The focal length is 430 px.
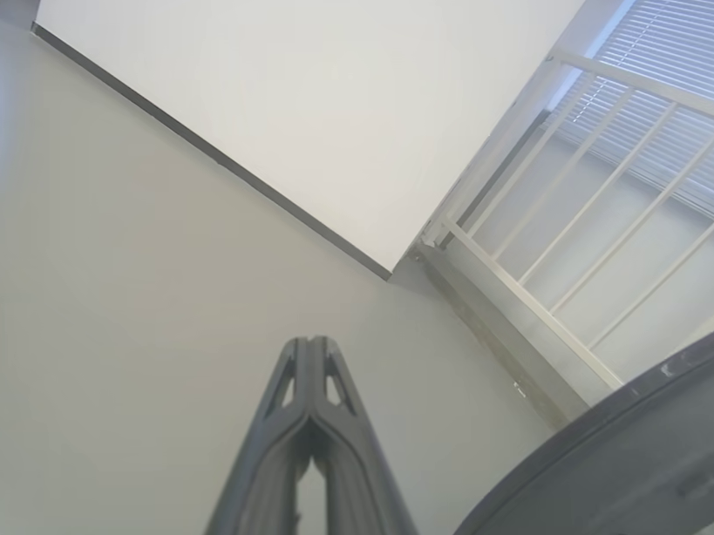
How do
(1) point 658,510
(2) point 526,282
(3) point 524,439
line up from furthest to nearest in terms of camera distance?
(2) point 526,282, (3) point 524,439, (1) point 658,510

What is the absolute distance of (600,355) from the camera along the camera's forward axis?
4.316ft

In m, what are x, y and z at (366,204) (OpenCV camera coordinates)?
(0.030, -0.213, 1.478)

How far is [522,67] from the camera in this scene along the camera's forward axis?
1253mm

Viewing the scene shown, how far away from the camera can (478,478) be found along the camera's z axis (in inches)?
34.09

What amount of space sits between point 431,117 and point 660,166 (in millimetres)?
672

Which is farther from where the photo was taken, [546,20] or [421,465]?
[546,20]

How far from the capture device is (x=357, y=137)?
4.696 ft

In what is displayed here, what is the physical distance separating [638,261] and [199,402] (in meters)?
1.251

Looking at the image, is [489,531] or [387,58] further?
[387,58]

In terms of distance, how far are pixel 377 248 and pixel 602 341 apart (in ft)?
2.441

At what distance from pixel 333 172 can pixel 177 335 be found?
2.921 feet

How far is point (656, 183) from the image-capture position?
1.286 meters

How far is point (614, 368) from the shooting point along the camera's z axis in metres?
1.282

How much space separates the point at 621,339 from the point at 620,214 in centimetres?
37.3

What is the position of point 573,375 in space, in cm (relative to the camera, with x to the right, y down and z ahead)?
(65.7, 33.1, 135.0)

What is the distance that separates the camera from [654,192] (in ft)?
4.218

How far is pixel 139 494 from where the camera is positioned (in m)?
0.498

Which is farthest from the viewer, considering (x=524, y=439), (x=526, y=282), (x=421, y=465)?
(x=526, y=282)

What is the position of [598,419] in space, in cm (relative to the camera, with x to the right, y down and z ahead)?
(11.0, 7.0, 20.1)

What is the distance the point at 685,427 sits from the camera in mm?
188

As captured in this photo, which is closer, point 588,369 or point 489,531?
point 489,531

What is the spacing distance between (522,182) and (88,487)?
5.086 ft
